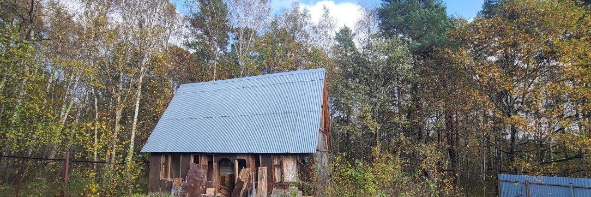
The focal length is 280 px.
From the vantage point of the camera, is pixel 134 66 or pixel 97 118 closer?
pixel 97 118

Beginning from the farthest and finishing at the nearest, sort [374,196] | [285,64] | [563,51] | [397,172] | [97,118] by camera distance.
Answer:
[285,64] → [97,118] → [563,51] → [397,172] → [374,196]

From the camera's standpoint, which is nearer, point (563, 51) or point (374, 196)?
point (374, 196)

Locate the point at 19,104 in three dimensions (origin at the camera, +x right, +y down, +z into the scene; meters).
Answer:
(-9.69, 0.21, 9.88)

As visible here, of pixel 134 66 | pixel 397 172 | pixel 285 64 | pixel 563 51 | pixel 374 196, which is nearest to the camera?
pixel 374 196

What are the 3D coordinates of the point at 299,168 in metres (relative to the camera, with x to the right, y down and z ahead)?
(0.14, 2.42, 9.77)

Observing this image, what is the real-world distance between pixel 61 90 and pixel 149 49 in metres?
6.10

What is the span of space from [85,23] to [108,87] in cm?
571

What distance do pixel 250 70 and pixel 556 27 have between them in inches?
653

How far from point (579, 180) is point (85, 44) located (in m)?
20.8

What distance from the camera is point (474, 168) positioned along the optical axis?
19469 mm

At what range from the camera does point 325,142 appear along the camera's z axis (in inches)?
534

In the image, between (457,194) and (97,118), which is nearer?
(457,194)

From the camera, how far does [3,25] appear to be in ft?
36.1

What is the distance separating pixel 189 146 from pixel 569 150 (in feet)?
55.6

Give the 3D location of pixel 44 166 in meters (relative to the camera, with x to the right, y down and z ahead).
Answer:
(-13.52, 3.66, 15.16)

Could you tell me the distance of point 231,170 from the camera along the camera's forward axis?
11.4 m

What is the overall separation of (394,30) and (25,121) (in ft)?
66.3

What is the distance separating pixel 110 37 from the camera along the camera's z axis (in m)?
13.3

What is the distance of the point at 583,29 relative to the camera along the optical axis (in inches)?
424

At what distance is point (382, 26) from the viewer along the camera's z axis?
66.8 feet

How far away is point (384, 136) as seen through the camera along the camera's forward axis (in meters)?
18.6

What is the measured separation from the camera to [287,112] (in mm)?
11305
